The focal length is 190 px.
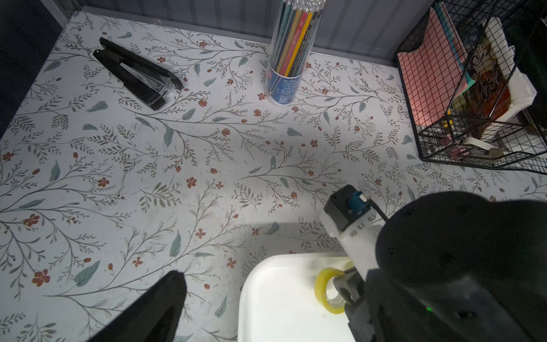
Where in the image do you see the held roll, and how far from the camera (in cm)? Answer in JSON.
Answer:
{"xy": [324, 284], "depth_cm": 24.3}

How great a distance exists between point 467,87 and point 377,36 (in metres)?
0.247

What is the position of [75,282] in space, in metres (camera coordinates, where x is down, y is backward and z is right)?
(0.137, -0.250, -0.258)

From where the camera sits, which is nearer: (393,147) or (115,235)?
(115,235)

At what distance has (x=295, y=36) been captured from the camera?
0.898 ft

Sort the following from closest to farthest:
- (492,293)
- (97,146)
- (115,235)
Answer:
1. (492,293)
2. (115,235)
3. (97,146)

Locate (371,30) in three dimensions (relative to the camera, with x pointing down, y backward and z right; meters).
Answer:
(-0.324, -0.472, 0.243)

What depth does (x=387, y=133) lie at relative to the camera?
1.382ft

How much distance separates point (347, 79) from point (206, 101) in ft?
1.078

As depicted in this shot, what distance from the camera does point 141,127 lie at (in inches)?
13.21

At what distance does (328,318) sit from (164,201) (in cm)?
29.6

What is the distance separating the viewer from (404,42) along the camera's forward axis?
49.3cm

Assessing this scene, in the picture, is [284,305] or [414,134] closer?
[284,305]

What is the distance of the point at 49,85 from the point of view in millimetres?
334

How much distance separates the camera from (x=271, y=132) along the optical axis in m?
0.375

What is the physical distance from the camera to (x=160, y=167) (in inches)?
12.52

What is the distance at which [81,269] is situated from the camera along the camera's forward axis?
25.5cm

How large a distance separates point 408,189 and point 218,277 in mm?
381
